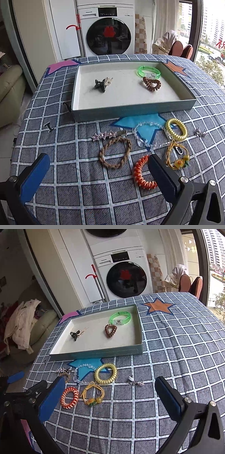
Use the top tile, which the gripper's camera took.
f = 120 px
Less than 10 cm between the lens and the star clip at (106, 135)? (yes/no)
No.

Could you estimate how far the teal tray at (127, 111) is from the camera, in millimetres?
Looks like 227 mm.

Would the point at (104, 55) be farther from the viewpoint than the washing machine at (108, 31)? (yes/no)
No.

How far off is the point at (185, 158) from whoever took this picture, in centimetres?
Roughly 16.7 cm from the viewpoint.

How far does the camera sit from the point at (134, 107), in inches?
Depth: 8.7 in.

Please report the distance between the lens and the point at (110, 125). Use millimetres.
Somewhere near 226 mm.

